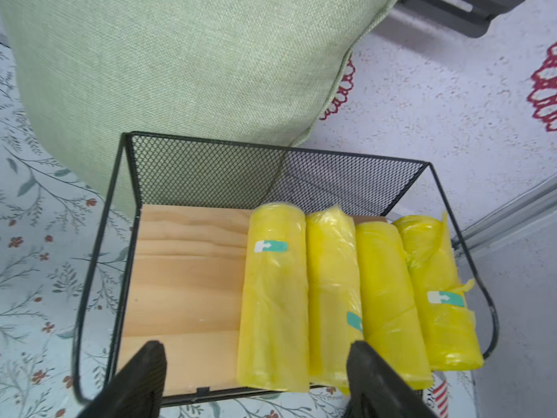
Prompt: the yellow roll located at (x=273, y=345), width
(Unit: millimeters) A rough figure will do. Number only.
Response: 52

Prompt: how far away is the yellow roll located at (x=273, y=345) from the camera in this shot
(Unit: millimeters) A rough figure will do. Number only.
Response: 184

